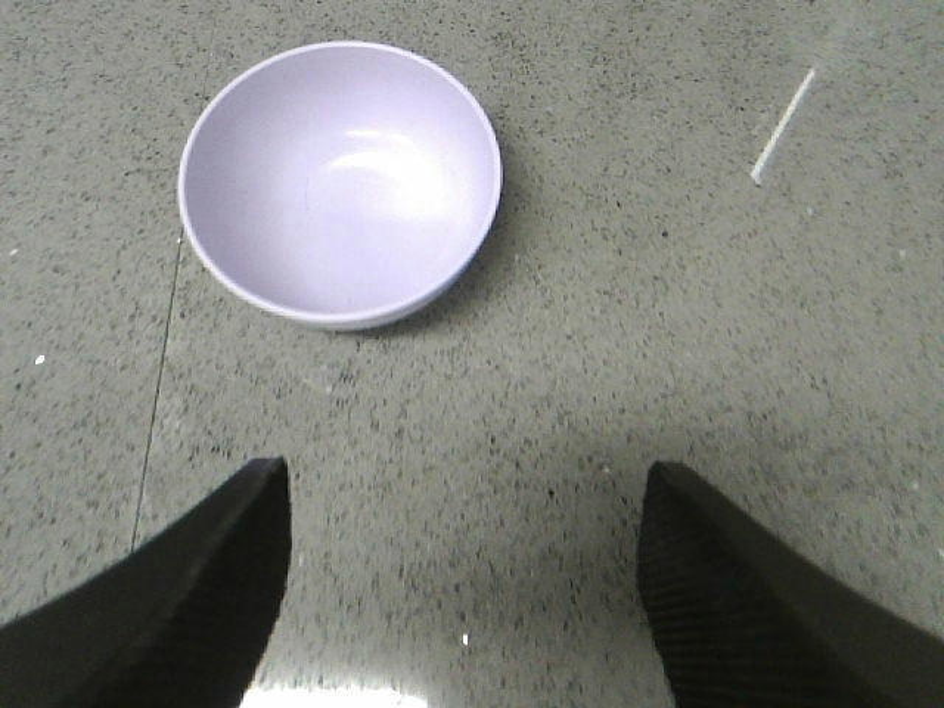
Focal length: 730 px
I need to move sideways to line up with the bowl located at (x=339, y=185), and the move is 6 cm left.
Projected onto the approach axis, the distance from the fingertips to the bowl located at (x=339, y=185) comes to 25 cm.
